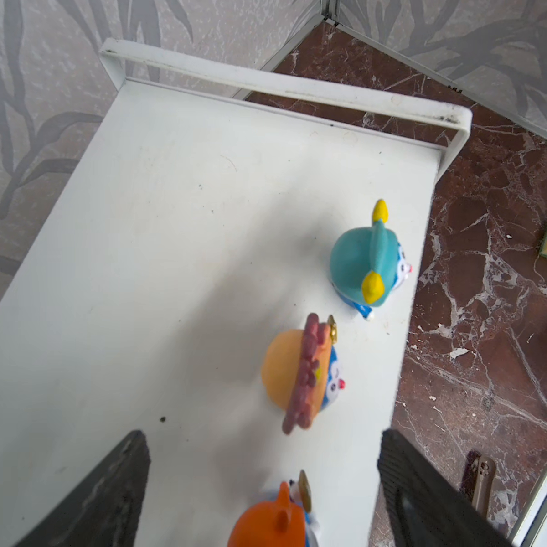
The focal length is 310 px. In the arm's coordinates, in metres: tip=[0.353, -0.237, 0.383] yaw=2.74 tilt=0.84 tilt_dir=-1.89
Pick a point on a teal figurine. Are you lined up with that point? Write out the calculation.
Teal figurine: pixel (370, 268)
Where the gripper would land if lowered vertically: (269, 435)
Gap right in the image ≈ 0.038 m
Gap up in the image ≈ 0.051 m
Image right, in the arm's axes = (cos(yaw), sin(yaw)) = (cos(2.74), sin(2.74)) = (-0.920, 0.391)
Image up, in the arm's axes = (-sin(yaw), cos(yaw)) = (-0.391, -0.920)
Move = gap right · image right + gap up · image up = 0.038 · (-0.920, 0.391) + 0.051 · (-0.391, -0.920) = (-0.055, -0.032) m
New position = tip + move = (0.353, -0.237) + (-0.055, -0.032) = (0.298, -0.269) m
Length of the move = √((-0.055)² + (-0.032)²) = 0.064 m
Lined up (within 0.02 m)? 0.064 ≥ 0.02, so no
